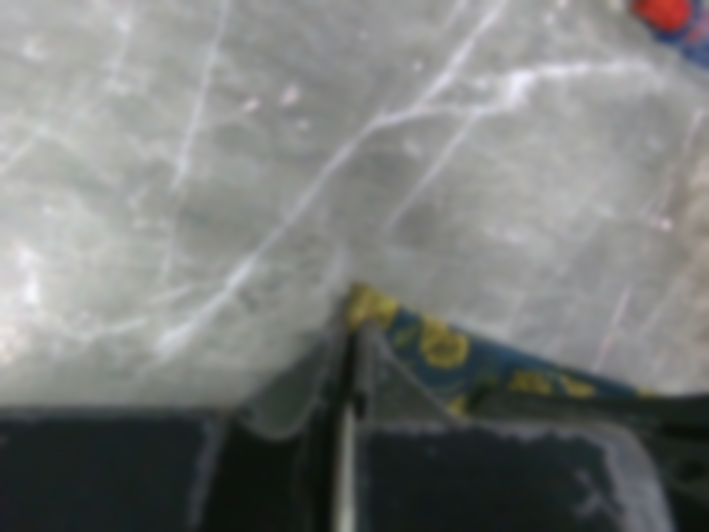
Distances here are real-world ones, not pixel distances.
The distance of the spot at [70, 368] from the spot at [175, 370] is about 29 mm.
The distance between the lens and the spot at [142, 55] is 136 mm.
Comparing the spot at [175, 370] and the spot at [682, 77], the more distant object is the spot at [682, 77].
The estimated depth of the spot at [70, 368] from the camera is 141 mm.
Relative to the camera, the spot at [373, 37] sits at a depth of 162 mm.
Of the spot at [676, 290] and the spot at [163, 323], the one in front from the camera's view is the spot at [163, 323].
